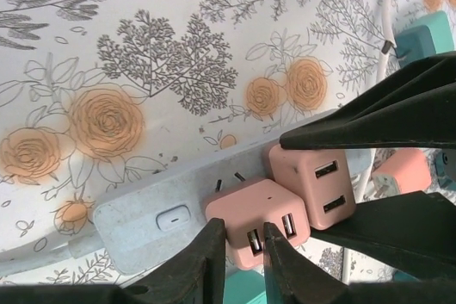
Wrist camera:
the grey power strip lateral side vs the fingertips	Left.
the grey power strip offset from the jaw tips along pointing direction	1.5 cm.
